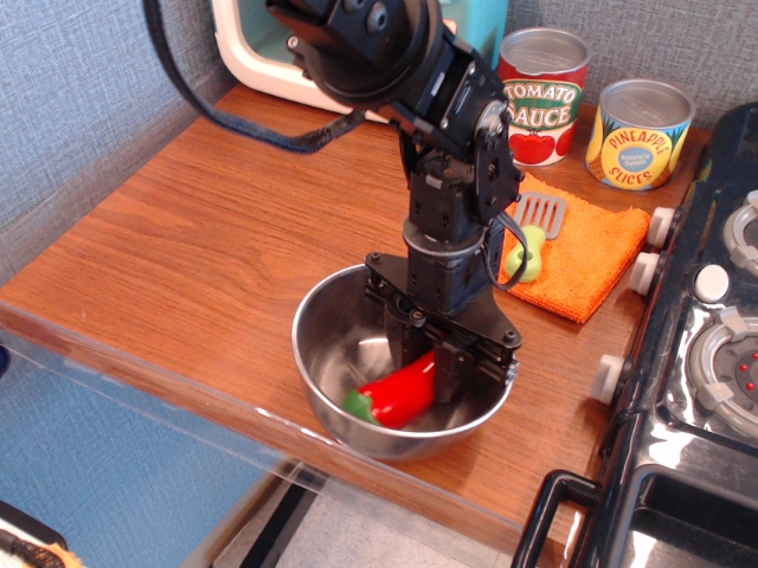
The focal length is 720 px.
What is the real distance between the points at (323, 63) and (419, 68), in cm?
3.2
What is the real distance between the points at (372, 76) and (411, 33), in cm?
1.8
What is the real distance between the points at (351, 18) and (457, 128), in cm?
8.8
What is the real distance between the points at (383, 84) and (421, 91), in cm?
3.1
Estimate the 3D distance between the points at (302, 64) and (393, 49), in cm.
4.8
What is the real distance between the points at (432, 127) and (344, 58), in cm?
5.2
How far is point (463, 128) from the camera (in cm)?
28.4
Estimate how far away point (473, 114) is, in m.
0.285
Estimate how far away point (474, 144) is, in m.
0.298
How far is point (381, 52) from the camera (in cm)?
22.2
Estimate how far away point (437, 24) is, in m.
0.227
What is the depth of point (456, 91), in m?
0.269
